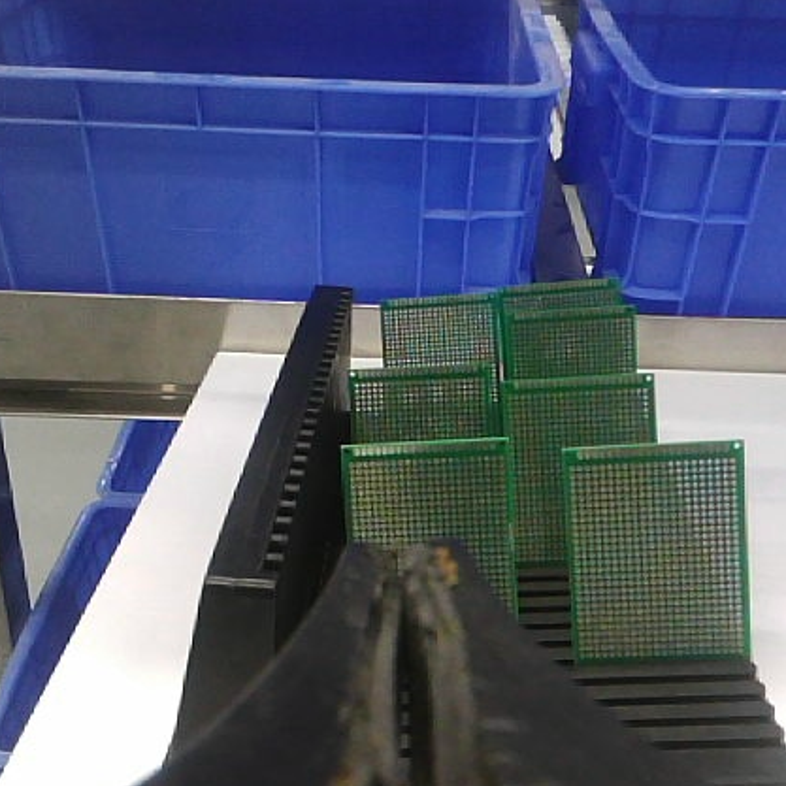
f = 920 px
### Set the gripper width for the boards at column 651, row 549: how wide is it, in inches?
2.4 inches.

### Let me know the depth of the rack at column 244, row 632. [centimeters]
25.8 centimeters.

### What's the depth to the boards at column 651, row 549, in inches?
12.5 inches.

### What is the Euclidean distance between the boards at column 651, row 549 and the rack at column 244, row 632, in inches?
5.7 inches.

